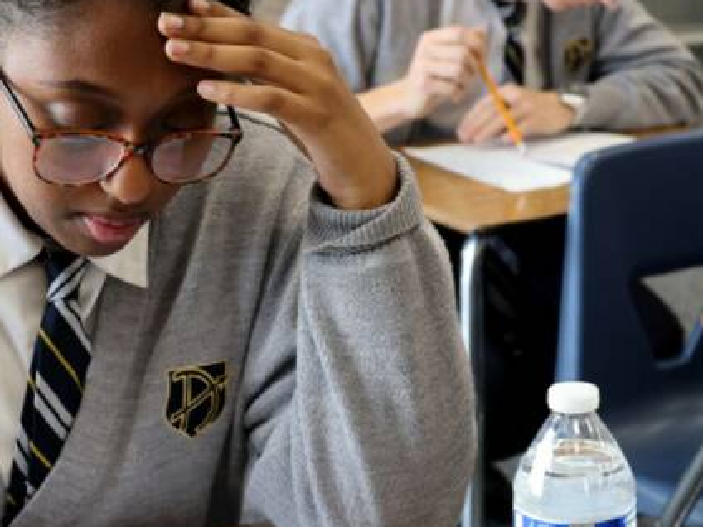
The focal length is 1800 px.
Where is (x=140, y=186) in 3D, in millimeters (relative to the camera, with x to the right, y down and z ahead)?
(-143, -52, 1226)

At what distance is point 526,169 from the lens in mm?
2740

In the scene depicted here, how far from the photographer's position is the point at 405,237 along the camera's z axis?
1.37 meters

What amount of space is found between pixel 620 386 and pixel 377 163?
1.14 metres

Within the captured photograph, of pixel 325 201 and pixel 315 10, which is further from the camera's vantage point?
pixel 315 10

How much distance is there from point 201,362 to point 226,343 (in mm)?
28

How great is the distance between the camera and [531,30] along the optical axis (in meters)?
3.06

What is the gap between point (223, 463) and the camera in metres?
1.53

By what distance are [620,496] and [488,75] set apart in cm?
161

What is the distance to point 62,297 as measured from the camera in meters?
1.36

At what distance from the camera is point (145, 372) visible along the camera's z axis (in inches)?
55.5

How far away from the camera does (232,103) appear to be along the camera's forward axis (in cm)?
123

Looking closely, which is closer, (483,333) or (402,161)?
(402,161)

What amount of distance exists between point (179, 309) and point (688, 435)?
1145 millimetres

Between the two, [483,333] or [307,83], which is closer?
[307,83]

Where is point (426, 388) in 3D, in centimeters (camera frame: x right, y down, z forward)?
(6, 10, 137)

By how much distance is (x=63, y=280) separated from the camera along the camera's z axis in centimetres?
136

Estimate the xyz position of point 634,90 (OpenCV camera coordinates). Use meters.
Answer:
(0.48, -0.29, 3.07)

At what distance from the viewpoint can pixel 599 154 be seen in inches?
90.6

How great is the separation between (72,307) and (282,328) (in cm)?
17

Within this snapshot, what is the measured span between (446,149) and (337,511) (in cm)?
159
